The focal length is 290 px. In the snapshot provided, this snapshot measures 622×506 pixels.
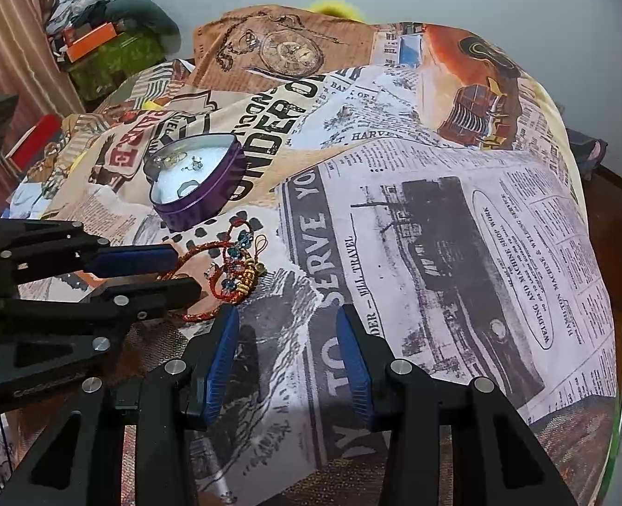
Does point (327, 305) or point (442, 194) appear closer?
point (327, 305)

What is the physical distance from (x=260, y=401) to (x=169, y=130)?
1.095ft

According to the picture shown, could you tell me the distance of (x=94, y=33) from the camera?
764 millimetres

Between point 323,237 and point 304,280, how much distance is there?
3.1 centimetres

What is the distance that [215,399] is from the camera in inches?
2.87

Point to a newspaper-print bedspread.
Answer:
(432, 195)

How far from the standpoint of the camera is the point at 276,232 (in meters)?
0.173

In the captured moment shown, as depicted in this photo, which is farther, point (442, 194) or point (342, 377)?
point (442, 194)

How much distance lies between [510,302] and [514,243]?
5.2cm

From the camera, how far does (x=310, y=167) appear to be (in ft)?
0.736

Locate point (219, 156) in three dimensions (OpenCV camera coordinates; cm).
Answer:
(-8.3, -8.9, 24.2)

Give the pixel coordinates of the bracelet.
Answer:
(233, 270)

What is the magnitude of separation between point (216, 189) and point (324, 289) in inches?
5.31

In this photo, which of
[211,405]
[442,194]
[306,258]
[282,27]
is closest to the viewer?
[211,405]

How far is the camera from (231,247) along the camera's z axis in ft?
0.553

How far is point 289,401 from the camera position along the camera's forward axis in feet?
0.366

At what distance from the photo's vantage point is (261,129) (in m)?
0.287

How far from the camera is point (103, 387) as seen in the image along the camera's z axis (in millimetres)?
59

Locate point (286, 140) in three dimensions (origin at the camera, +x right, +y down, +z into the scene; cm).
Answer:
(-2.4, -11.4, 27.6)

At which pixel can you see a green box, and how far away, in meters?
(112, 56), 0.940 meters
